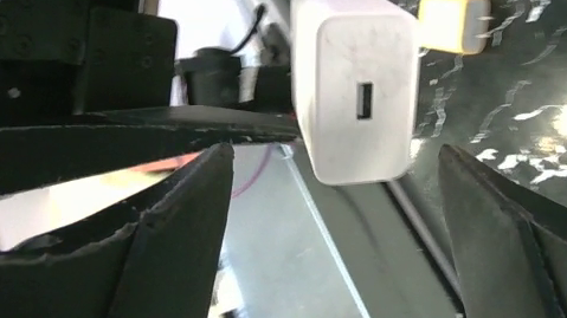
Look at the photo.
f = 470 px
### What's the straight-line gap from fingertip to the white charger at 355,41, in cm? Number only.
3.9

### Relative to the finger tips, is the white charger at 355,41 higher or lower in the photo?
higher

